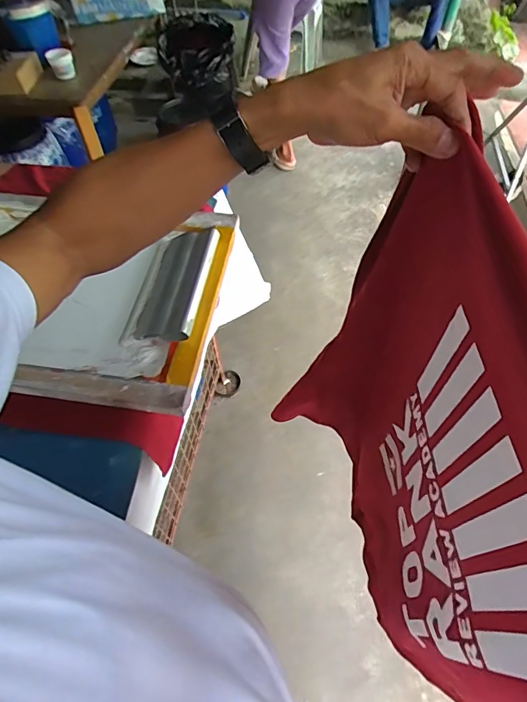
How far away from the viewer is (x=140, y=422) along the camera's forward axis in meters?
0.711

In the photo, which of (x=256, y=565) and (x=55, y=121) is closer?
(x=256, y=565)

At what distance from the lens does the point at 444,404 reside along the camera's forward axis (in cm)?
38.4

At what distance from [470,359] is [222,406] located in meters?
1.414

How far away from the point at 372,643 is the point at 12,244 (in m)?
1.431

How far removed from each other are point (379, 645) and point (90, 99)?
7.009ft

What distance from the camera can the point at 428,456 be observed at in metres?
0.424

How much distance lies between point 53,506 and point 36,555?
5.0 centimetres

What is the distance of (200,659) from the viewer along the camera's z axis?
0.989 ft

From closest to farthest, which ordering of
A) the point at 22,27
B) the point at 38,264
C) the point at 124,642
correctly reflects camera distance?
the point at 124,642 < the point at 38,264 < the point at 22,27

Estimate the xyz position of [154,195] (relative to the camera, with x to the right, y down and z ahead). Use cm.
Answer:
(-9.5, -13.6, 37.8)

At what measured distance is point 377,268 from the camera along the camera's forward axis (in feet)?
1.574

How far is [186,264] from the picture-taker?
2.696 ft

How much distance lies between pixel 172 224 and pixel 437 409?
0.980 feet

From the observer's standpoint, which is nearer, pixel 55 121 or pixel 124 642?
pixel 124 642

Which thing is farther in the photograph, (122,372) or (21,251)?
(122,372)

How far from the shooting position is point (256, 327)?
1977mm

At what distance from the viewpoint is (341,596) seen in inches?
52.68

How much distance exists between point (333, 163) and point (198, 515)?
6.942 ft

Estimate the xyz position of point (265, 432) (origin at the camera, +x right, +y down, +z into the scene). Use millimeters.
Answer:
(8, 309, 1639)

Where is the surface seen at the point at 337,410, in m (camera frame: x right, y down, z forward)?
(0.124, 0.100, 0.730)

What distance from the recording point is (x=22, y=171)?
1042mm

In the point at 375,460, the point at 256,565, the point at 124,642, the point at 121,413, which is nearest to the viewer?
the point at 124,642
